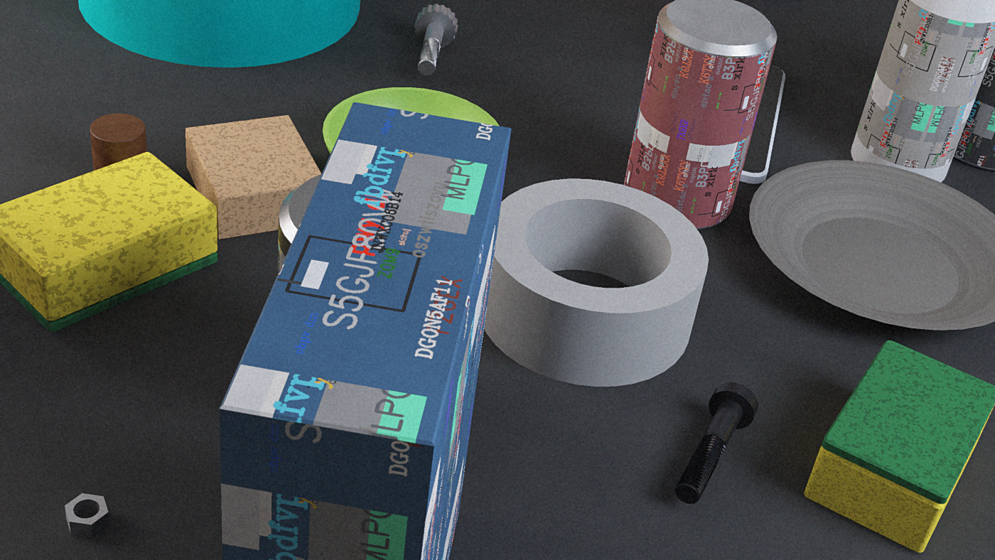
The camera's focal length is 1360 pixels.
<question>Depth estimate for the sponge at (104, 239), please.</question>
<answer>26.3 inches</answer>
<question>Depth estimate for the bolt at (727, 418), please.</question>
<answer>25.4 inches</answer>
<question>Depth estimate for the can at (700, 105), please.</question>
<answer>29.0 inches</answer>
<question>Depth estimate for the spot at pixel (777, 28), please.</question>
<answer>40.0 inches</answer>
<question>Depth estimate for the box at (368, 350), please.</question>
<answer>14.9 inches</answer>
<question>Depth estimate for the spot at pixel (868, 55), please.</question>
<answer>39.2 inches</answer>
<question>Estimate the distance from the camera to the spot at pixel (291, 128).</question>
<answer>30.8 inches</answer>
